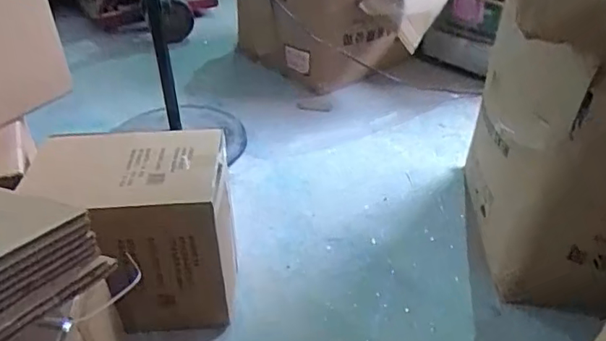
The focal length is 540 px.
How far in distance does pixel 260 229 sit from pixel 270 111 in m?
0.598

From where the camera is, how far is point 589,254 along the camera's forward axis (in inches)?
38.45

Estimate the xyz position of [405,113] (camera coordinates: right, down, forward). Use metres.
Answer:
(0.331, -0.184, 1.733)

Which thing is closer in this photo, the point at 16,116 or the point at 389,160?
the point at 16,116

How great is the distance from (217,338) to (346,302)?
0.897 feet

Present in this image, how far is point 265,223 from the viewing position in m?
1.317

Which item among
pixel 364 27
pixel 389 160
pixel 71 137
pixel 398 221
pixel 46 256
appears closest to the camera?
pixel 46 256

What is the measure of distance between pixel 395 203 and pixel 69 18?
1.369 m

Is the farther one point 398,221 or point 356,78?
point 356,78

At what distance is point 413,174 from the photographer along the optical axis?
149.9cm

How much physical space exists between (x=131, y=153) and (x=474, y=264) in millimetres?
778

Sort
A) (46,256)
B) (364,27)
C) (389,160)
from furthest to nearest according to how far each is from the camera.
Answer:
(364,27)
(389,160)
(46,256)

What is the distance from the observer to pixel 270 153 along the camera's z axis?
1594 millimetres

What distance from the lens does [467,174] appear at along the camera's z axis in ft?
4.607

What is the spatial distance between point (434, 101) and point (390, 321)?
91.6cm

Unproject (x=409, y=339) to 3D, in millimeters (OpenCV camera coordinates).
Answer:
(211, 334, 1051)

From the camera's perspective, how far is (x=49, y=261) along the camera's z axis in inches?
25.13

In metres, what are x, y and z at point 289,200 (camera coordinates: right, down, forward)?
(-0.033, 0.078, 1.382)

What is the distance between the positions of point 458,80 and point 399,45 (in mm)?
245

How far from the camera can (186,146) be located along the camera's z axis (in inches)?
40.14

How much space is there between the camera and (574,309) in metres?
1.035

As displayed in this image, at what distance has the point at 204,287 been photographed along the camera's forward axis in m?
1.022

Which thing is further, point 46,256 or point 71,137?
point 71,137
